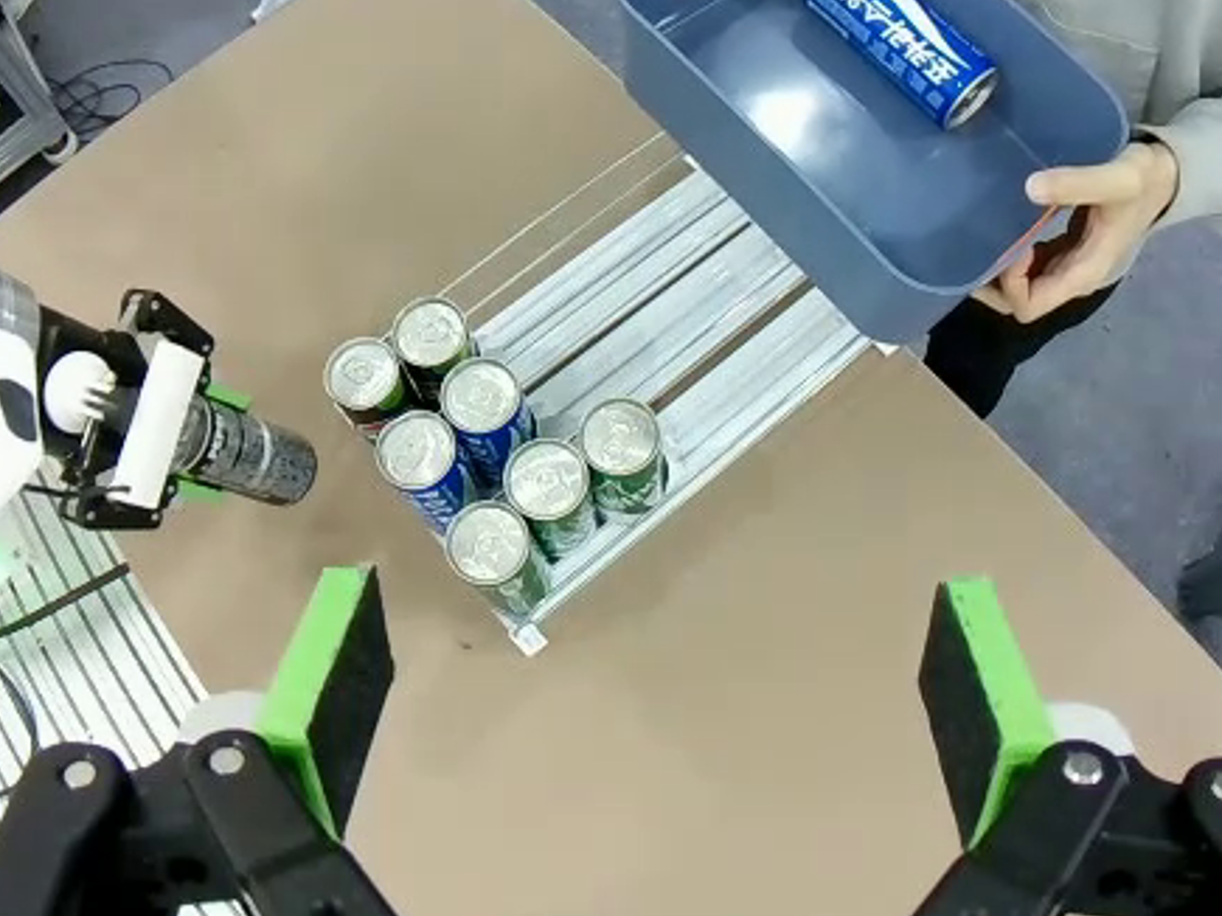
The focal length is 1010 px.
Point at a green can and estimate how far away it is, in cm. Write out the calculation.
Location: (622, 436)
Endpoints: (591, 467), (663, 452)
Size in the image = √((663 - 591)² + (467 - 452)²) = 74 px
Physical size ≈ 4.5 cm
Depth = focal length × physical size / size in the image = 1010 × 4.5 / 74 = 61.4 cm
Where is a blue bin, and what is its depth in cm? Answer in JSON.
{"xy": [897, 212], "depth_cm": 62.7}
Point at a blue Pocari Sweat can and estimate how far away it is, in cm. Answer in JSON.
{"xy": [908, 43], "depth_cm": 61.9}
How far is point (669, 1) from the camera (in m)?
0.66
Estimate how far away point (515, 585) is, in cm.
61.7
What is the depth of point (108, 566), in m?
0.85
